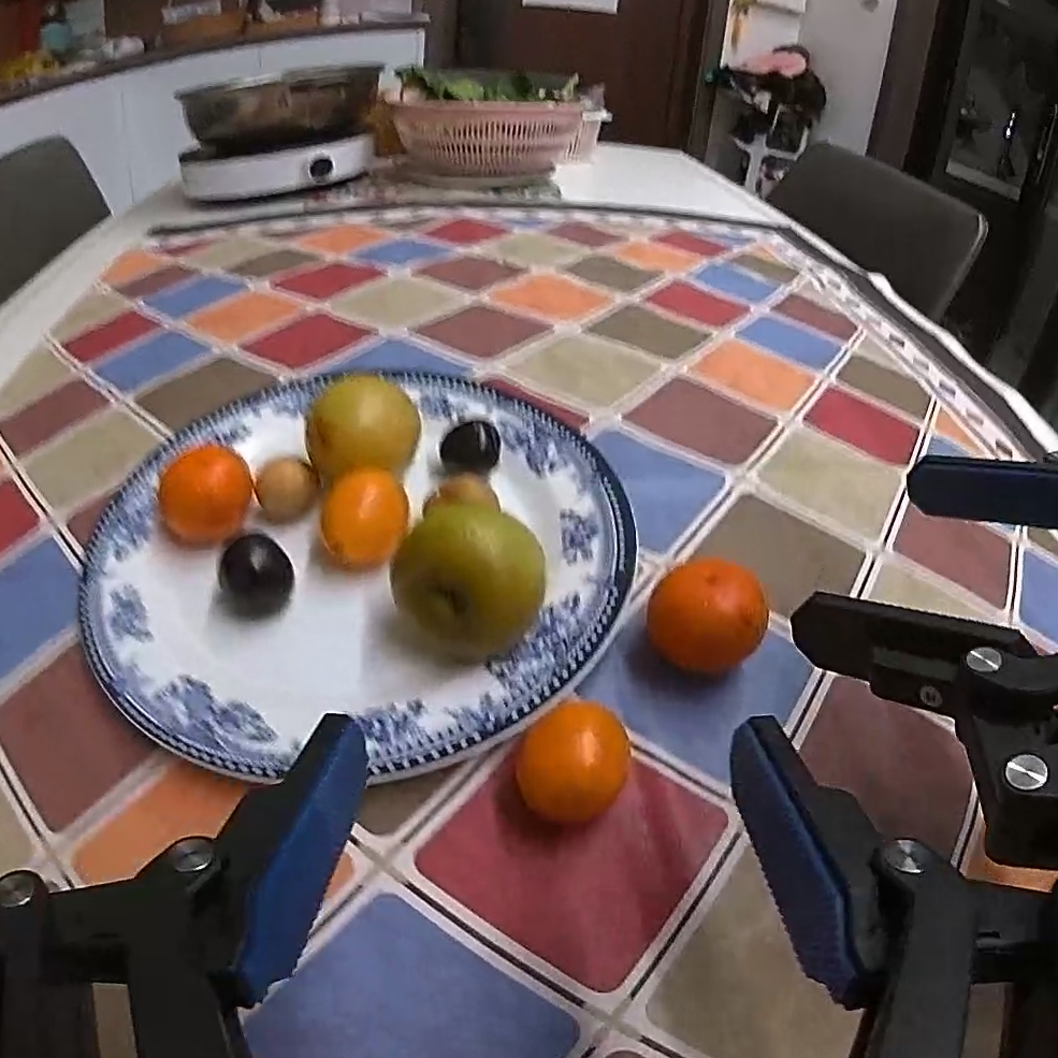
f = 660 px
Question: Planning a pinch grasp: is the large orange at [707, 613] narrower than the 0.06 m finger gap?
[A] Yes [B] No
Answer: A

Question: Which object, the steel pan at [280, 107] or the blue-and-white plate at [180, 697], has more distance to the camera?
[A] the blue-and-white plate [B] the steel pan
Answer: B

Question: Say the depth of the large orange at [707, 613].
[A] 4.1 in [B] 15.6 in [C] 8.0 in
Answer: C

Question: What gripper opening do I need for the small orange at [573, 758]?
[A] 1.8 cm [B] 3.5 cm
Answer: B

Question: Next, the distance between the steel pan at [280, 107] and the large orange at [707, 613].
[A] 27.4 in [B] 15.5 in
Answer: A

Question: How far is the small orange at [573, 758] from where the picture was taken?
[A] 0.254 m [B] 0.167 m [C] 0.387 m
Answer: B

